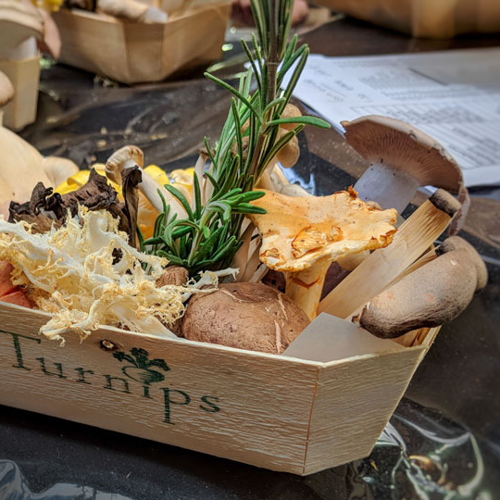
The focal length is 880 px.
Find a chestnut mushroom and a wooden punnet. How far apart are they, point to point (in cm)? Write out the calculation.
Chestnut mushroom: at (243, 318), depth ≈ 31.0 cm
Wooden punnet: at (156, 374), depth ≈ 31.5 cm
Gap in the image plane ≈ 3.7 cm
Depth gap = 31.5 - 31.0 = 0.5 cm
Distance = sqrt(gap in the image plane^2 + depth gap^2) = sqrt(3.7^2 + 0.5^2) = 3.7 cm
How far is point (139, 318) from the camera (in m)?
0.309
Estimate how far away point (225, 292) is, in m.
0.322
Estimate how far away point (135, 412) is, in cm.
33.1
